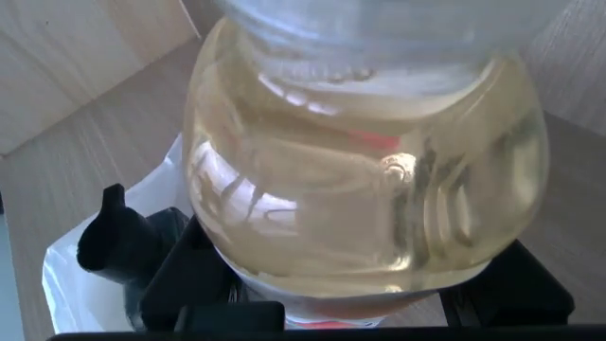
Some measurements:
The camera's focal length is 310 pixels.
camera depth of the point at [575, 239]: 0.227 m
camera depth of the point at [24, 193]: 0.362 m
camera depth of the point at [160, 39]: 0.462 m
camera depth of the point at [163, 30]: 0.458 m
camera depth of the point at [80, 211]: 0.328 m
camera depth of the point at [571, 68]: 0.245 m
